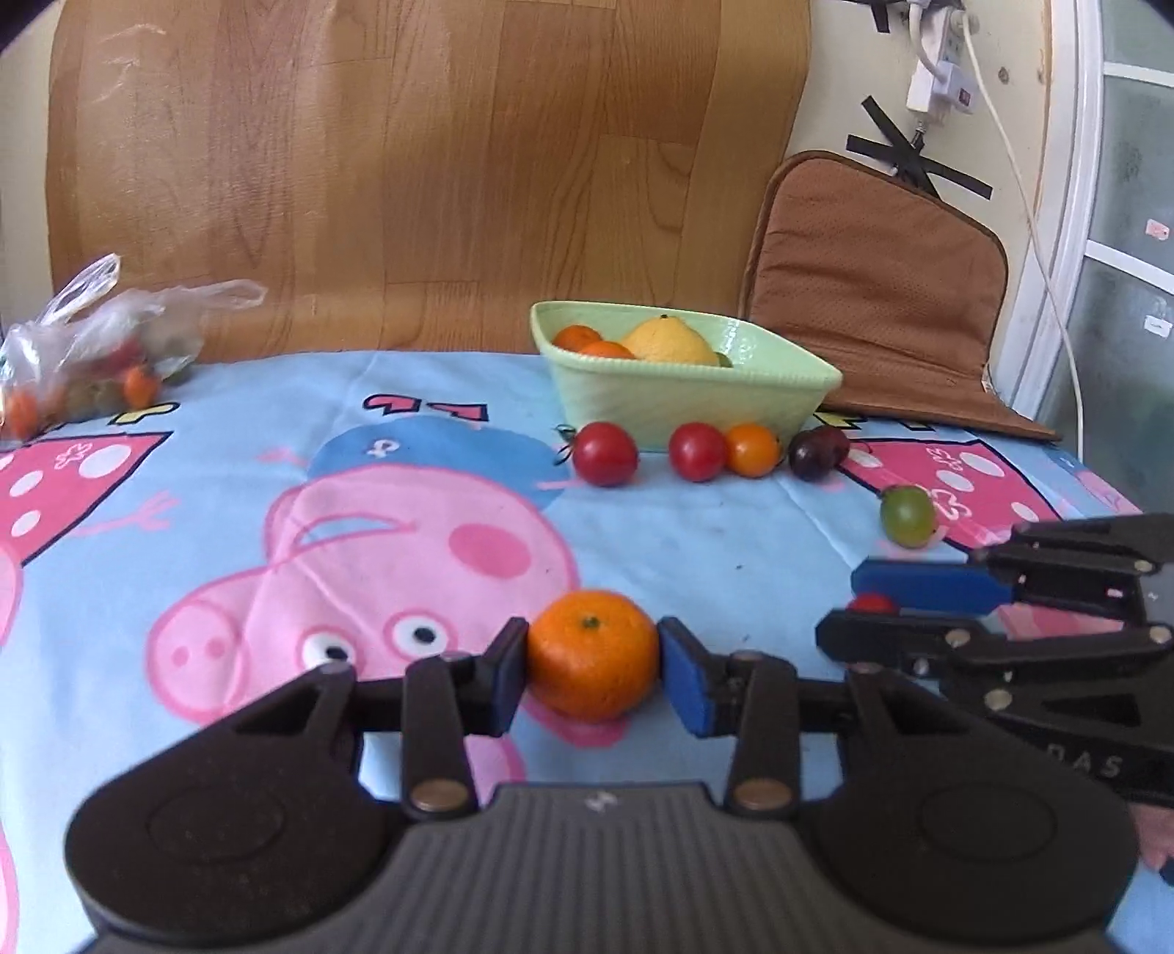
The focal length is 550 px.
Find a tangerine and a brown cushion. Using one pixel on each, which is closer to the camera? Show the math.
Tangerine: at (593, 647), depth ≈ 13.3 cm
Brown cushion: at (862, 269), depth ≈ 47.1 cm
Depths: 13.3 < 47.1
Closer: tangerine
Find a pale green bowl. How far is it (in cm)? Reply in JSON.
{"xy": [776, 382], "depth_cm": 26.0}
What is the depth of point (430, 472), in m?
0.24
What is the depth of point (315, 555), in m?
0.19
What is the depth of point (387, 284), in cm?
42.5
